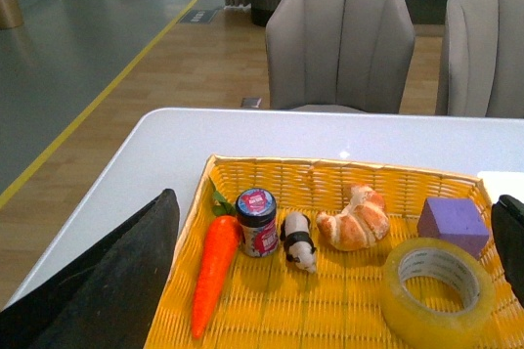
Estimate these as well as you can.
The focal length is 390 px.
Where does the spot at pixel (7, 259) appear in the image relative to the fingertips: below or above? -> Below
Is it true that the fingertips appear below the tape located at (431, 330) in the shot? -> No
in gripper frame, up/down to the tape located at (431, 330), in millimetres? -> 289 down
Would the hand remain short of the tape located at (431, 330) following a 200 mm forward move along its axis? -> No
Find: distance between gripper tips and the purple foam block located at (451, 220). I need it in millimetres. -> 415
